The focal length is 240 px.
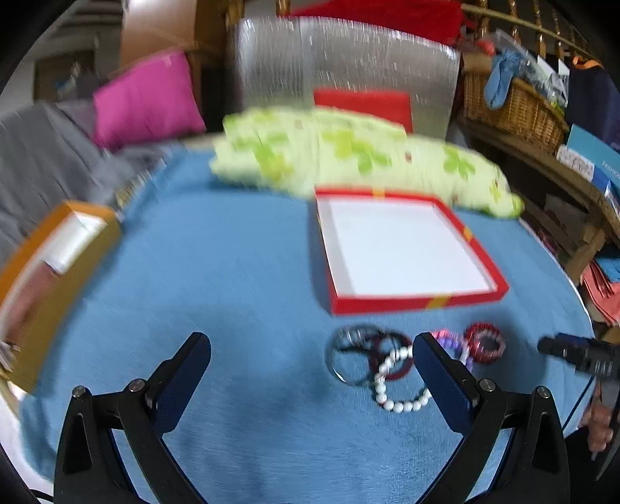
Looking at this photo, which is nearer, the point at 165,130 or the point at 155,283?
the point at 155,283

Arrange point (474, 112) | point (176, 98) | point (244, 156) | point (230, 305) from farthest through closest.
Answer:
point (474, 112) → point (176, 98) → point (244, 156) → point (230, 305)

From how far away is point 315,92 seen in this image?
0.814 m

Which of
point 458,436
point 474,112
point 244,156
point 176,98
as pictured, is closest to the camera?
point 458,436

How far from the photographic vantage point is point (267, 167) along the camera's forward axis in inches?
16.60

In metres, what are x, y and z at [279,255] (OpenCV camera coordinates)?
(-0.041, -0.015, 0.321)

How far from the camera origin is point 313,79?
0.781 metres

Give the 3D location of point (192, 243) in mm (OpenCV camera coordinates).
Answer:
(-182, -35, 335)

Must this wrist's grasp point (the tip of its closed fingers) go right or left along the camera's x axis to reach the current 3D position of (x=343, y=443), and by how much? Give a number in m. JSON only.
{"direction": "right", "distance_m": 0.027}

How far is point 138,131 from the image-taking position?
1.610 feet

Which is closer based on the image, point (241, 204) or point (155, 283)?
point (155, 283)

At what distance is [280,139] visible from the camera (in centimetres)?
43.4

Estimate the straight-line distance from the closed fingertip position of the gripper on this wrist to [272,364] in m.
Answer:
0.099

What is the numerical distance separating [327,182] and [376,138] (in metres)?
0.161

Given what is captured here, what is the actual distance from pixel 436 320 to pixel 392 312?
56mm

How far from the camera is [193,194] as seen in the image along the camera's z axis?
0.466 m

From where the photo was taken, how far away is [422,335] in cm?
9.9

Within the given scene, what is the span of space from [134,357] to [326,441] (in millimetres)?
209

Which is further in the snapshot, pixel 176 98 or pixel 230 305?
pixel 176 98

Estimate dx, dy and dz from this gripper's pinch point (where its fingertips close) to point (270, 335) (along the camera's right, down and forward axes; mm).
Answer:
(-39, 35, 97)

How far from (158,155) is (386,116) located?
856 mm

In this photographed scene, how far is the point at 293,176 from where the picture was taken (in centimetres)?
43.7

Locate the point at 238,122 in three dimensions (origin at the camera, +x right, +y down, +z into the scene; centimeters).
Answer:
(-17.6, -35.2, 48.8)

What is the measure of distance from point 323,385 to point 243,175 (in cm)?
40.1

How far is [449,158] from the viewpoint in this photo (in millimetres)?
437

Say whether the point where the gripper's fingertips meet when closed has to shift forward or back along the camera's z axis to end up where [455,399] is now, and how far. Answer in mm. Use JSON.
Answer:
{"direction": "back", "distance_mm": 69}

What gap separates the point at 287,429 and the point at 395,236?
0.309 meters
